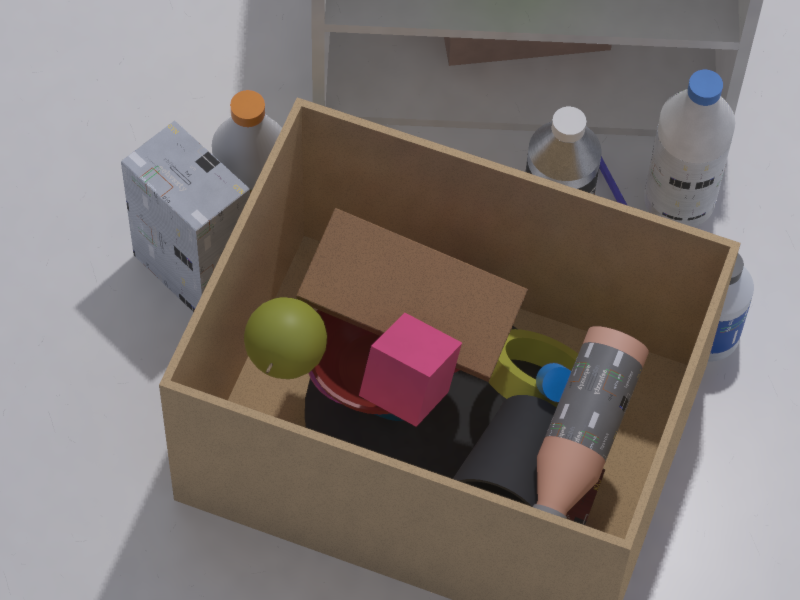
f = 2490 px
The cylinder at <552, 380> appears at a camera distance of 2.12 meters.
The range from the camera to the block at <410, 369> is 2.02 meters.
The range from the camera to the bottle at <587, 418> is 2.06 meters.
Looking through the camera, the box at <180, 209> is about 2.16 meters away.
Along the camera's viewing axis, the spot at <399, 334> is 2.05 meters out.
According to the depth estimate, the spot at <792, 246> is 2.34 meters from the camera.
